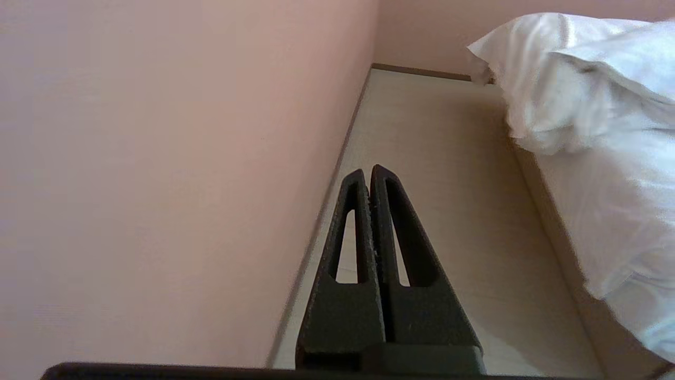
Is pixel (459, 191) farther from the camera than the duvet at (554, 79), or is it the other way around?
[1] the duvet at (554, 79)
[2] pixel (459, 191)

2

Is pixel (373, 66) farther from the camera than pixel (200, 140), or is it the other way around?
[1] pixel (373, 66)
[2] pixel (200, 140)

1

Is pixel (108, 105) farther from the camera than pixel (213, 202), or is it the other way around?
[1] pixel (213, 202)
[2] pixel (108, 105)

1

Let me know the depth of pixel (234, 31).
[1] 254 mm
[2] 406 mm

2

For this image, is pixel (177, 227) less than 180 mm away from the camera?
[1] No
[2] Yes

1

Let me check the distance from the duvet at (554, 79) to pixel (213, 202).
[1] 1773 mm
[2] 3756 mm
[3] 837 mm
[4] 395 mm

3

